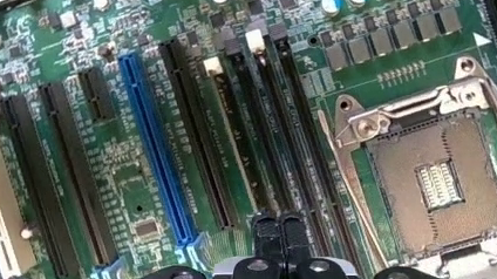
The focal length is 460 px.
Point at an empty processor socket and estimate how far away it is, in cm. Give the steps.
Location: (443, 177)
Edges: (419, 126), (459, 245)
Apparent size = √((459 − 419)² + (245 − 126)²) = 126 px
Physical size ≈ 5.6 cm
Distance from the camera = focal length × physical size ÷ apparent size = 460 × 5.6 ÷ 126 = 20.4 cm
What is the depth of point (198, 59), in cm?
21.6
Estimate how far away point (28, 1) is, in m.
0.23
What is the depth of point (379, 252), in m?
0.21
